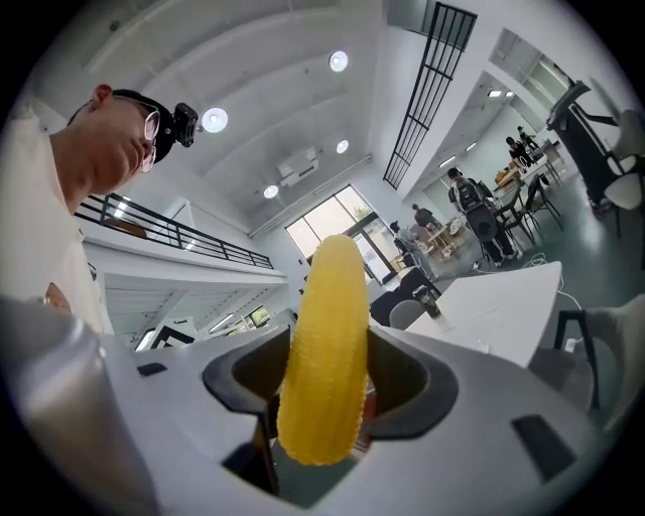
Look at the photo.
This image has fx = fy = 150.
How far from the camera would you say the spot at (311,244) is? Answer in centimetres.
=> approx. 594.2 cm
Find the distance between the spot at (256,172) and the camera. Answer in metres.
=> approx. 4.375 m
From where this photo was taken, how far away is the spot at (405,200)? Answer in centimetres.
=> approx. 549.5 cm
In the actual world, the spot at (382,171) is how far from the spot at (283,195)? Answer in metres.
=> approx. 4.123 m
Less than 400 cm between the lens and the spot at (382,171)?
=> no
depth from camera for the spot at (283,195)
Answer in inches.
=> approx. 224.2 in
